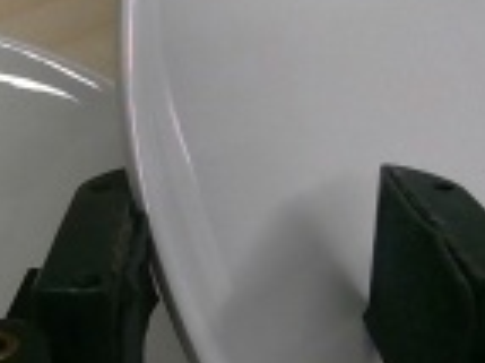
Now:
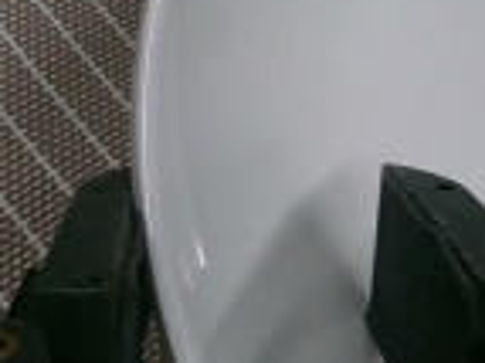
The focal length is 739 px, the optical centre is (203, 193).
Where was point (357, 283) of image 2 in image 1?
moved
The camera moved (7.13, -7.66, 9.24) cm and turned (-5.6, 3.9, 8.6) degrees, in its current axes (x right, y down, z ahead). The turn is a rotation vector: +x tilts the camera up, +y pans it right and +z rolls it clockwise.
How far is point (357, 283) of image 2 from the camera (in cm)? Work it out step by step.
Same point in image 1: it moved, so can't triangulate
Estimated depth ≈ 10.6 cm
